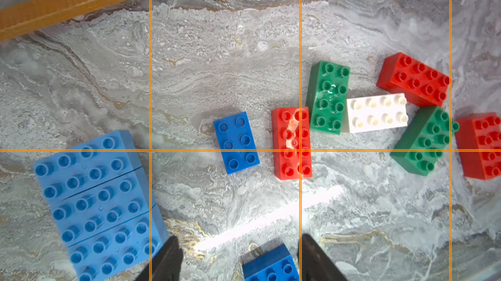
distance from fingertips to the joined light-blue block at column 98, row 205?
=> About 12.0 cm
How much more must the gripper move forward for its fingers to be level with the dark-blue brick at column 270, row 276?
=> About 4.6 cm
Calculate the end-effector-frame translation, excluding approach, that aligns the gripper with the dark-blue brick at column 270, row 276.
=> Right 2.8 cm, then down 10.8 cm
